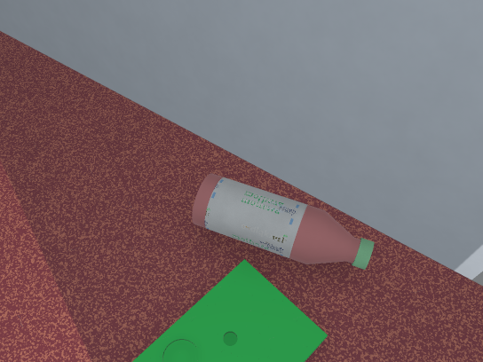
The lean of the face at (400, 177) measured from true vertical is 0 deg.
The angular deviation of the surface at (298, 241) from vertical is 42 deg.
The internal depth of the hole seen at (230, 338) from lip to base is 0.2 inches.
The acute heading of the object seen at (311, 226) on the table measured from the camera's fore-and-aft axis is 68 deg.
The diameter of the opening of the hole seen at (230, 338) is 0.6 inches.
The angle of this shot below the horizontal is 55 deg.
